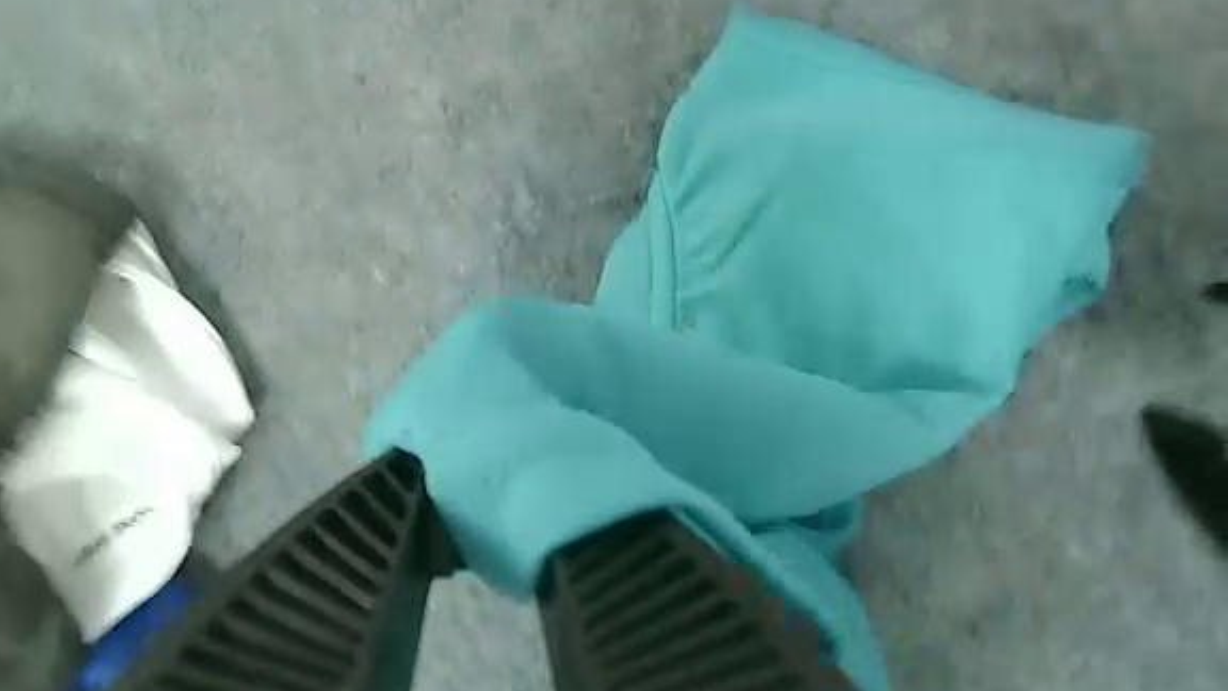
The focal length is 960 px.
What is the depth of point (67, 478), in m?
0.275
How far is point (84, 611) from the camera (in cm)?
27.0
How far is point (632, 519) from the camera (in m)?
0.107
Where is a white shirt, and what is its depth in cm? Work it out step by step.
Pixel: (120, 442)
Edge pixels: (49, 397), (213, 487)
Apparent span = √((213 - 49)² + (487 - 397)²) = 187 px
True span ≈ 5.5 cm
Depth = focal length · true span / apparent span = 960 · 5.5 / 187 = 28.2 cm
